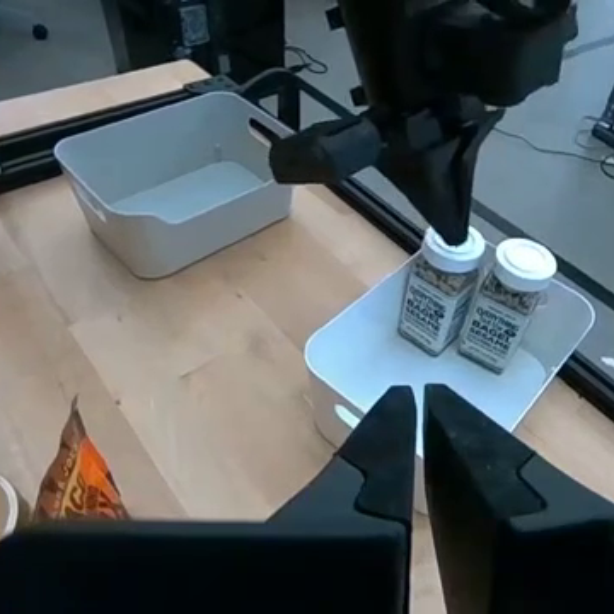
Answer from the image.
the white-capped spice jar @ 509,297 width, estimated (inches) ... 1.7
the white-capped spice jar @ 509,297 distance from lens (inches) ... 15.9
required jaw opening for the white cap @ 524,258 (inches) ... 1.7
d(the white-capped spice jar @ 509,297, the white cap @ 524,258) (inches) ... 1.2
